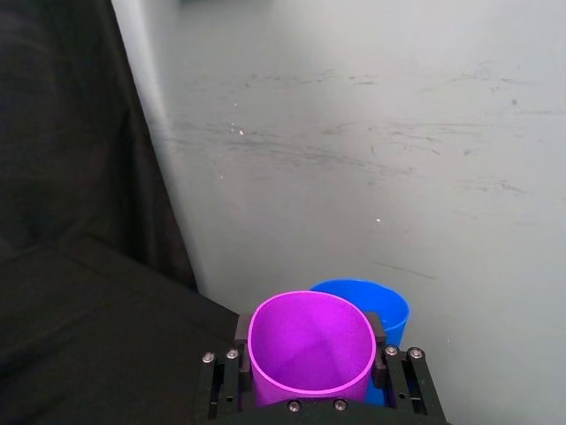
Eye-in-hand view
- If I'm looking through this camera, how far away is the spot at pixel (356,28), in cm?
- The spot at pixel (356,28) sits about 53.3 cm away.
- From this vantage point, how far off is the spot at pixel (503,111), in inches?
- Roughly 18.0 in.
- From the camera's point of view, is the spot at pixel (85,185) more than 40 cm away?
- yes
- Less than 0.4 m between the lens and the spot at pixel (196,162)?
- no
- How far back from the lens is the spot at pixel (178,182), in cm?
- Roughly 98.4 cm.
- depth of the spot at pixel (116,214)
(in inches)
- Somewhere near 34.3 in.
